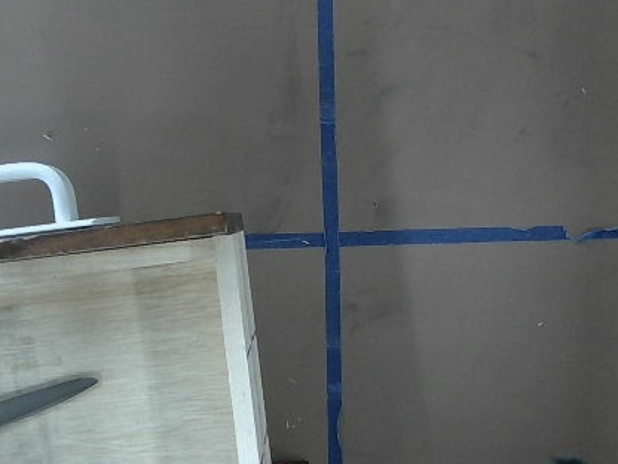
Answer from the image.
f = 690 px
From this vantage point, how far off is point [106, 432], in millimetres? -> Maybe 356 millimetres.
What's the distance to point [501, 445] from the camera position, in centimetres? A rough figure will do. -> I'd say 49 centimetres.
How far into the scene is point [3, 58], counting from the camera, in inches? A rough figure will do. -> Estimated at 17 inches.
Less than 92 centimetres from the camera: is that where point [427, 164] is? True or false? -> True.
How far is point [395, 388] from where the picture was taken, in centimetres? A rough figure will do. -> Its depth is about 48 centimetres.
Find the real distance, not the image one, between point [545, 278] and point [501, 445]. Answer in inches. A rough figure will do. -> It comes to 5 inches.
